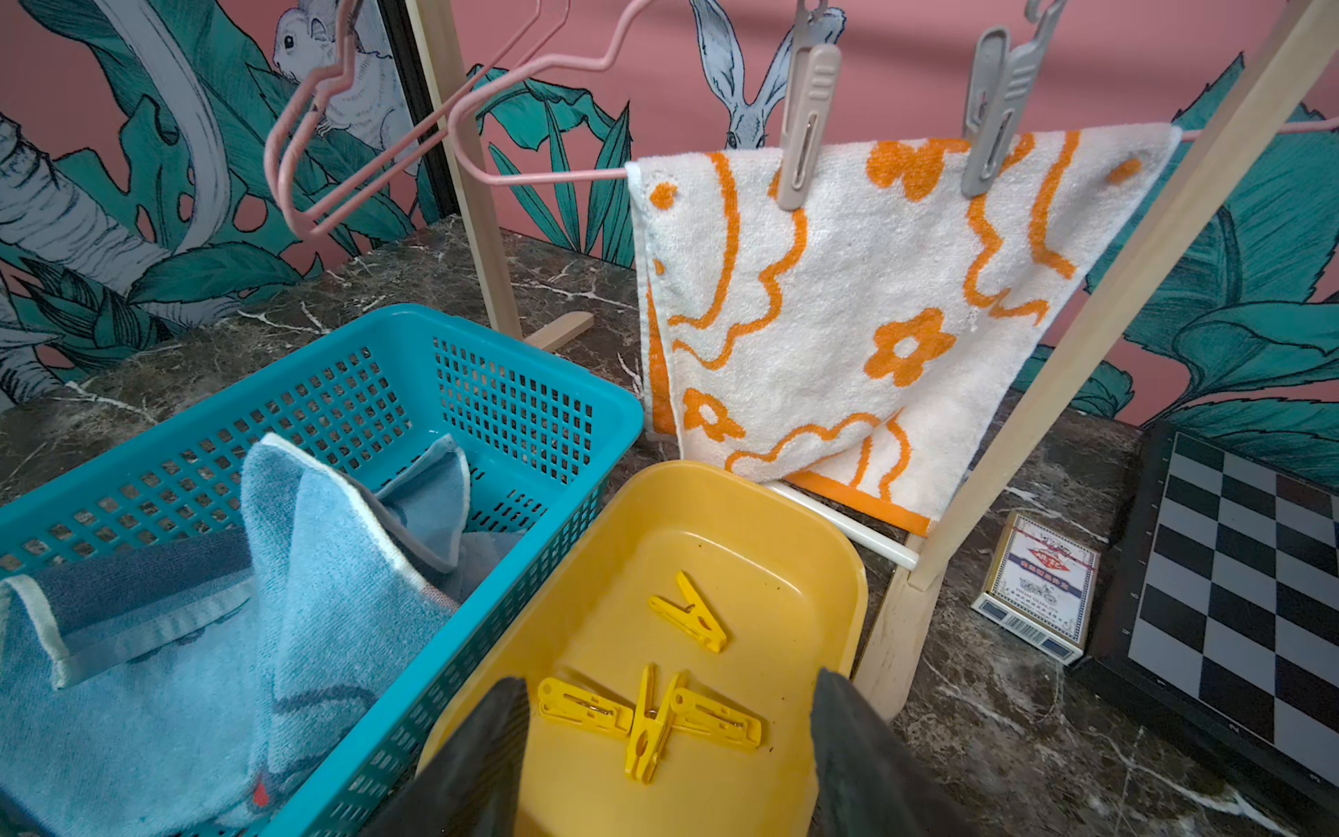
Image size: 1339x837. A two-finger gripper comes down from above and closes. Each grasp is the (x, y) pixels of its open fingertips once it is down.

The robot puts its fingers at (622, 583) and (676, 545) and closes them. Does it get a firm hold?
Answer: No

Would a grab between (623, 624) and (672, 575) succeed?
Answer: No

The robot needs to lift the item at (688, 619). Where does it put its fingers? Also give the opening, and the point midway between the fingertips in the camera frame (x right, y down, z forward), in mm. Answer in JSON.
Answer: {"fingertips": [[663, 640], [714, 598]], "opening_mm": 45, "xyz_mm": [18, 118, 315]}

